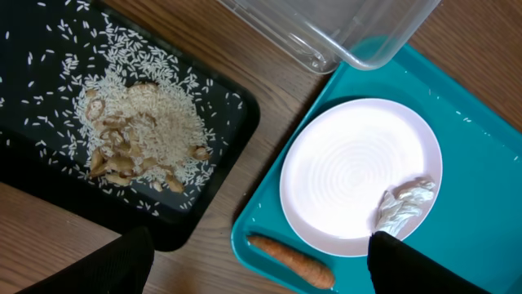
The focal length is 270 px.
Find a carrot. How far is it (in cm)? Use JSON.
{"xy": [311, 269], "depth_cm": 31.5}
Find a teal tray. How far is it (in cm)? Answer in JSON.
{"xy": [468, 235], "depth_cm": 34.7}
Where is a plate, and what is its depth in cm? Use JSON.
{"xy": [364, 149], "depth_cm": 29.7}
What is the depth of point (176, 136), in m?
0.270
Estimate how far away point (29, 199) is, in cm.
28.4
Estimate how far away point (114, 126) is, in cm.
26.6
